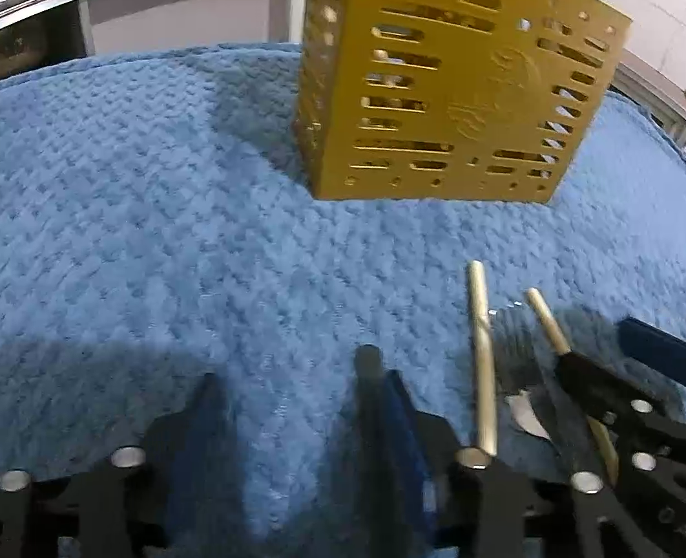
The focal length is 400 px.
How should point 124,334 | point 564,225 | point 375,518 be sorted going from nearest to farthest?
point 375,518, point 124,334, point 564,225

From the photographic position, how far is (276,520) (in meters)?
0.102

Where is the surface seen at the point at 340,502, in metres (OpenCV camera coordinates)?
(0.001, 0.068, 0.108)

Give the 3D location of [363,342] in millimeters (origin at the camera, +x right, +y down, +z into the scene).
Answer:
(8, 23, 144)

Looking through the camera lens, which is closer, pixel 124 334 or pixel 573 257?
pixel 124 334

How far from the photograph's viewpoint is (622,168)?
0.298 metres

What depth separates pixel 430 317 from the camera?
15.6 centimetres

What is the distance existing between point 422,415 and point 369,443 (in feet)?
0.109

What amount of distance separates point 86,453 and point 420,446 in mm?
102

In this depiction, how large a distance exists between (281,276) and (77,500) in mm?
113

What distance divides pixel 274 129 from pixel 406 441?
0.189 m

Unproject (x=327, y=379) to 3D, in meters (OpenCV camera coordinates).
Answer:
(-0.005, 0.034, 0.133)

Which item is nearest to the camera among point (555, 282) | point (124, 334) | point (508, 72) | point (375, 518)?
point (375, 518)

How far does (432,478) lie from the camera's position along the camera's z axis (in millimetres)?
74

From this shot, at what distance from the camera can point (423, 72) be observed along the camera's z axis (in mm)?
144

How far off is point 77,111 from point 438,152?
23.5 centimetres

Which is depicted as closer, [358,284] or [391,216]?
[358,284]

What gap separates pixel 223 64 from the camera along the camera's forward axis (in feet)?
0.883

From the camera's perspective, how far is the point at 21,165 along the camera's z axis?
173mm

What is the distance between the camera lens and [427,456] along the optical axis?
8.1 centimetres

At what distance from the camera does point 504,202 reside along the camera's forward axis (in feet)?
0.710

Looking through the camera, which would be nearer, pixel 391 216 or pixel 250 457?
pixel 250 457

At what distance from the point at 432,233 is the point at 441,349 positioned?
6.2 centimetres
